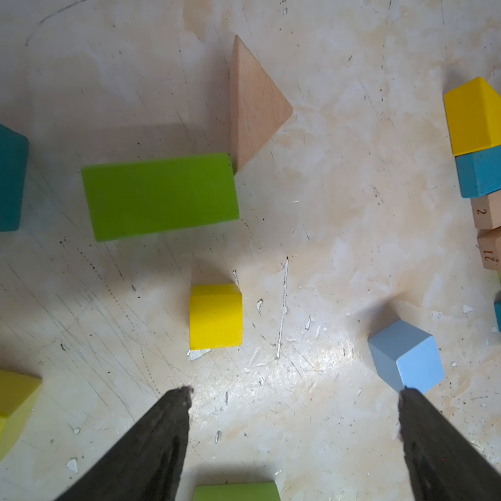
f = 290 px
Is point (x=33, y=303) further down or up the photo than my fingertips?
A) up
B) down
A
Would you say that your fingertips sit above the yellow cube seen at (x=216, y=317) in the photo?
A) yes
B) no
B
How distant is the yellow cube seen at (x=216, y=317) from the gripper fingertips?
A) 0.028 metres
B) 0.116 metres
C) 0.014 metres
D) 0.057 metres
D
